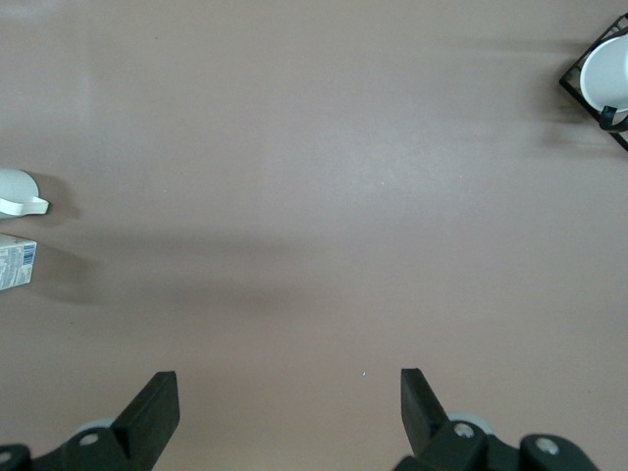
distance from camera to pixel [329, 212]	603 mm
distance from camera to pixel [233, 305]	625 mm
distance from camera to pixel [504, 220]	597 mm
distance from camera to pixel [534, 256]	602 mm
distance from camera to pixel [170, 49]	581 mm
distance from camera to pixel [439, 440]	102 mm
